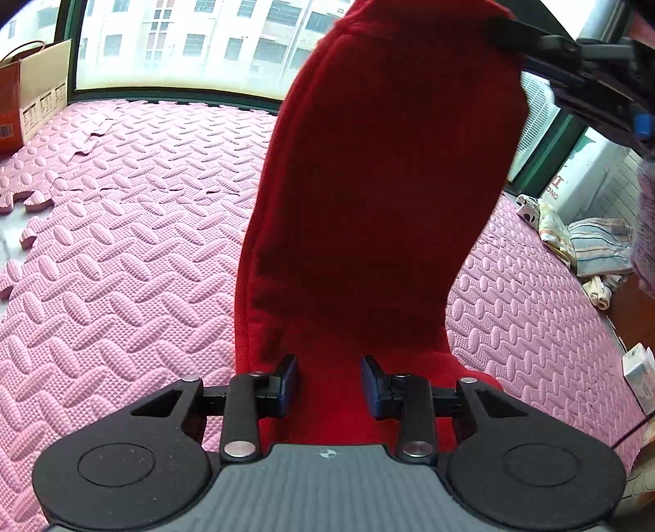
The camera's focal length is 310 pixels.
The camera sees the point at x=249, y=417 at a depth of 7.4 centimetres.
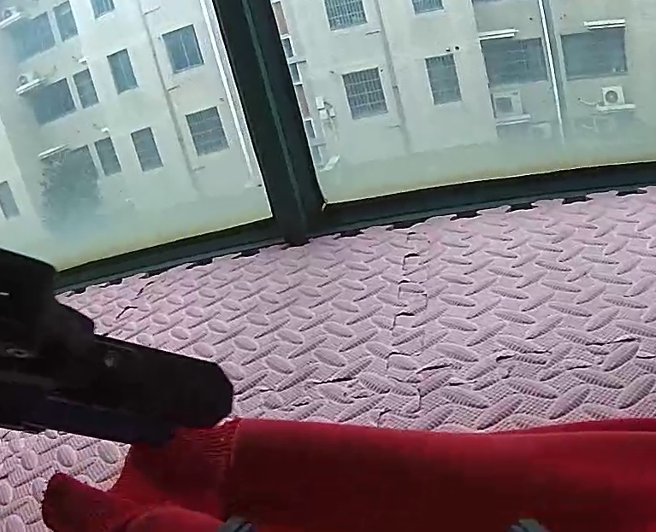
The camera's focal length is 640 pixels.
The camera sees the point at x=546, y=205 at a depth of 59.1 centimetres.
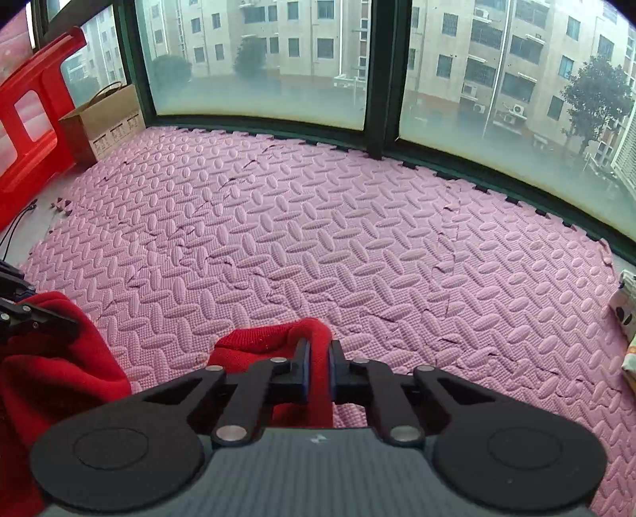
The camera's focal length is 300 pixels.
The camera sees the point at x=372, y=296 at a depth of 26.1 centimetres.
